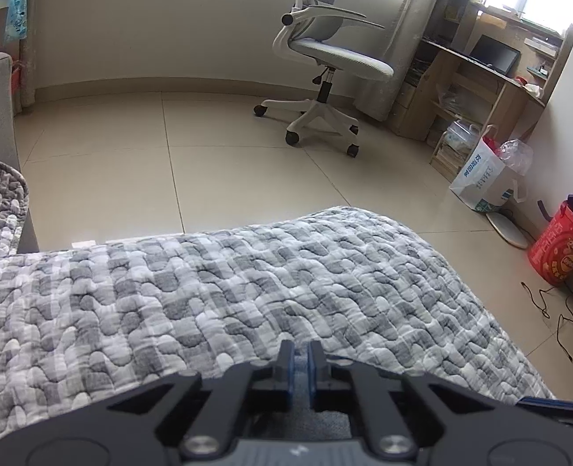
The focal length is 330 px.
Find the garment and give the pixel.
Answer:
(303, 420)

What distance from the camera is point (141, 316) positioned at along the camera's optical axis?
0.642ft

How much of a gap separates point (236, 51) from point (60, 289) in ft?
6.032

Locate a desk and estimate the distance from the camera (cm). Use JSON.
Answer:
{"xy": [488, 71], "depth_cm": 135.1}

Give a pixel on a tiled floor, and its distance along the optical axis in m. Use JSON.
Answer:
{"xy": [224, 159], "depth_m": 1.196}

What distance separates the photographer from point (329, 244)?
304mm

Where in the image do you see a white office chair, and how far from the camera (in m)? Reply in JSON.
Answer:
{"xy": [330, 49], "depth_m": 1.285}

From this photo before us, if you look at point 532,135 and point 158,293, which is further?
point 532,135

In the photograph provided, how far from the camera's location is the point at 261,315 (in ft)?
0.721

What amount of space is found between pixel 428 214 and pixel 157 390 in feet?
4.489

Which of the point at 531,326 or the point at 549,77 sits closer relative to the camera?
the point at 531,326

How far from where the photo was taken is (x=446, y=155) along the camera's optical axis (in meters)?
1.686

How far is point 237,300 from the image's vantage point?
227 millimetres

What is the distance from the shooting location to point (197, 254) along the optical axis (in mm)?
261

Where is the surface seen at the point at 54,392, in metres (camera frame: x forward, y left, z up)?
(0.134, 0.131, -0.083)

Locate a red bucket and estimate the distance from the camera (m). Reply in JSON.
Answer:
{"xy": [563, 248], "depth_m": 1.087}

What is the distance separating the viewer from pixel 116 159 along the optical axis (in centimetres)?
105.0

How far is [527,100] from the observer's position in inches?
52.97

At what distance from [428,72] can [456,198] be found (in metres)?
0.871

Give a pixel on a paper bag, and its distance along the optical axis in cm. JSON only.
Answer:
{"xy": [484, 177], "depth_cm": 137.7}

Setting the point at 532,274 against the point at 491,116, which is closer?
the point at 532,274

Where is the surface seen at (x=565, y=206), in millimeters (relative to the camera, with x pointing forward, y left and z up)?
(1075, -1233, 166)

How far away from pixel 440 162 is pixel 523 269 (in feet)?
2.597
